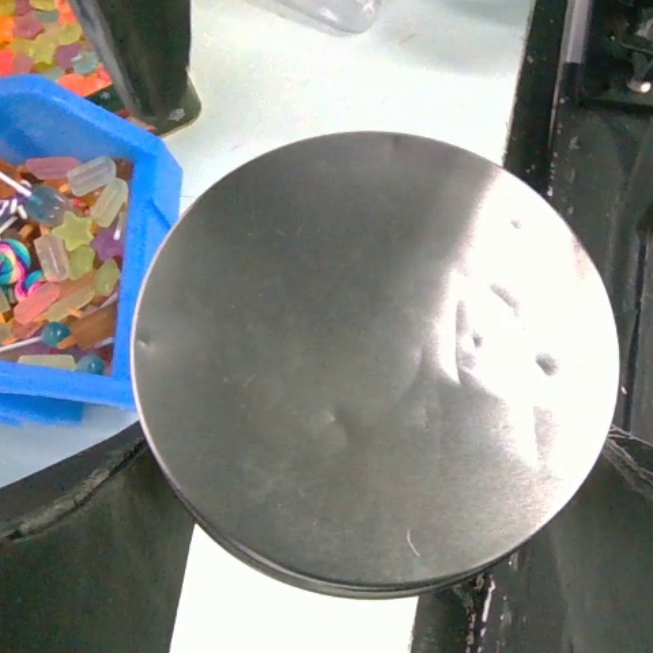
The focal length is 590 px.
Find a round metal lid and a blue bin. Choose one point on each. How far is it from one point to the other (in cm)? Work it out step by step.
Round metal lid: at (374, 340), depth ≈ 9.5 cm
Blue bin: at (14, 119), depth ≈ 29.1 cm
Offset in the image plane ≈ 21.3 cm
Depth offset = 29.1 − 9.5 = 19.6 cm
Distance = √(offset in the image plane² + depth offset²) = √(21.3² + 19.6²) = 28.9 cm
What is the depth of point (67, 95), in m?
0.284
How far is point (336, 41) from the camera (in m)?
0.406
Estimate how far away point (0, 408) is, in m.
0.267
